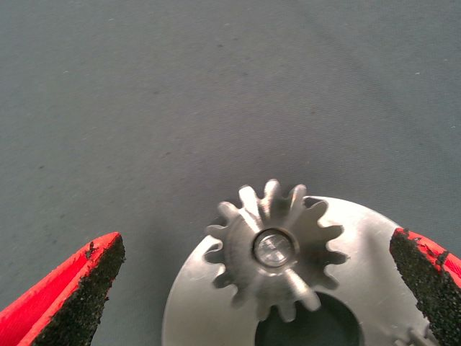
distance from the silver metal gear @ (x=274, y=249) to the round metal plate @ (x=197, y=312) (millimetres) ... 58
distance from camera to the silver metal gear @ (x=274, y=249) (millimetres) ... 97
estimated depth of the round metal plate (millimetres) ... 127
